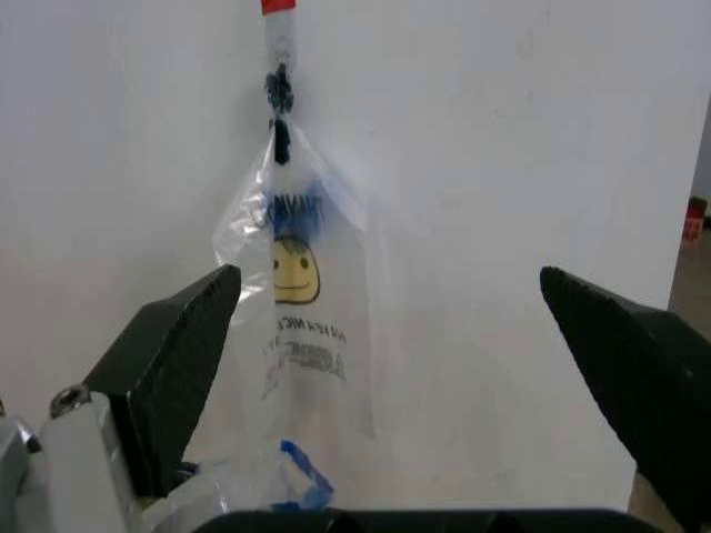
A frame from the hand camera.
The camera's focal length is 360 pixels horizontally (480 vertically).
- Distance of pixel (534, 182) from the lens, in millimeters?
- 460 mm
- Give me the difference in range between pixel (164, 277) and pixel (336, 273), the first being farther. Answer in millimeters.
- 125 mm
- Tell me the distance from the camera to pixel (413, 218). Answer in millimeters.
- 508 mm
